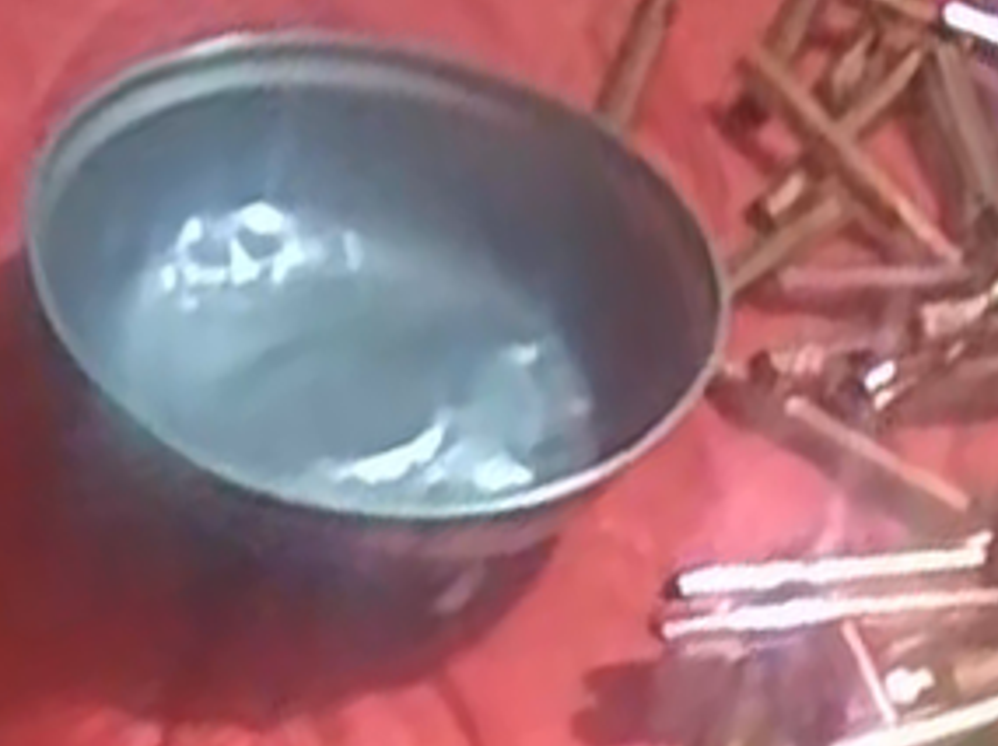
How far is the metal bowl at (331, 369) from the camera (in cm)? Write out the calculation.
Endpoints: (30, 294), (728, 294)
Actual span ~ 14.8 cm
Apparent span = 728 - 30 = 698 px
Focal length ~ 2480 px
Depth = focal length * actual span / apparent span = 2480 * 14.8 / 698 = 52.6 cm
